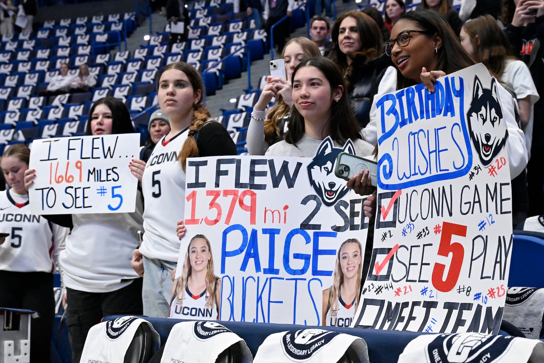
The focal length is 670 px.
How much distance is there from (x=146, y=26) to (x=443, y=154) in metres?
14.8

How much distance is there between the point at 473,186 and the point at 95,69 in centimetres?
1262

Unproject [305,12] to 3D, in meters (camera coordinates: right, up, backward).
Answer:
(0.55, 2.80, -11.14)

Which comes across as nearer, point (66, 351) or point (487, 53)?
point (487, 53)

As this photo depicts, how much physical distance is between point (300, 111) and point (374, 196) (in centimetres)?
62

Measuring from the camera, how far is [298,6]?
35.6ft

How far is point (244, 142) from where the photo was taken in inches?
299

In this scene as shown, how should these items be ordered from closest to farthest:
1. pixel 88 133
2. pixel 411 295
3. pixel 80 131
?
pixel 411 295, pixel 88 133, pixel 80 131

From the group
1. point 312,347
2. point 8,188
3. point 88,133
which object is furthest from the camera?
point 8,188

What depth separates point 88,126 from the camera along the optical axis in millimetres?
3811

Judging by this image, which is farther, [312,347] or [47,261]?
[47,261]

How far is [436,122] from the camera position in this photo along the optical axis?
2.02m

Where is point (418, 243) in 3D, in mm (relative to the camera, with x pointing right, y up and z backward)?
(430, -180, -1977)

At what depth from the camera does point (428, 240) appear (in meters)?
1.95

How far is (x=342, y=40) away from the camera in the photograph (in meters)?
3.45

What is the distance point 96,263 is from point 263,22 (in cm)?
924

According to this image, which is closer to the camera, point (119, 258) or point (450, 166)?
point (450, 166)

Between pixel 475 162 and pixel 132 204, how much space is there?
78.8 inches

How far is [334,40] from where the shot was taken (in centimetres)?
360

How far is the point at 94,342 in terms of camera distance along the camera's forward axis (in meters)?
2.12

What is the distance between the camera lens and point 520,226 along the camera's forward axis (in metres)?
2.90

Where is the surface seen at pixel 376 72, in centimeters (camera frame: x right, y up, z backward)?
(50, 52, -326)

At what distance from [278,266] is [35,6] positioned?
16.6 metres
